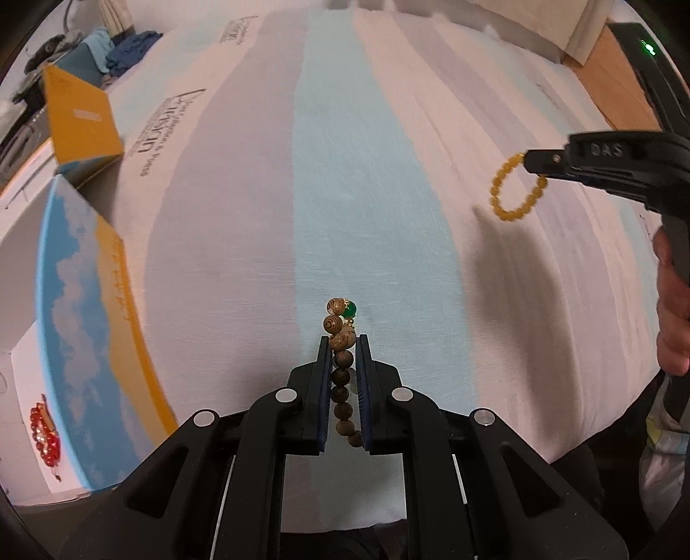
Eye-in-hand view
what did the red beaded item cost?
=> can't tell from a photo
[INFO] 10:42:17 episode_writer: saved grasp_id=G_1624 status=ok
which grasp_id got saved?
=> G_1624
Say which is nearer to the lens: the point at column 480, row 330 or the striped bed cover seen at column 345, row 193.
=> the point at column 480, row 330
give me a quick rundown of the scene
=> A gripper with two black fingers is at a brown beaded bracelet over a striped fabric surface. On the right, a hand-held black tool marked DAS has a yellow beaded bracelet at its tip. An open box with a blue and yellow flap is on the left, with a red beaded item inside.
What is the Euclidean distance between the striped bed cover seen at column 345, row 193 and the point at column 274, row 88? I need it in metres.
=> 0.279 m
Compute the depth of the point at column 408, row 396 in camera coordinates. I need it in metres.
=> 0.075 m
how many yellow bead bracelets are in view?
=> just one
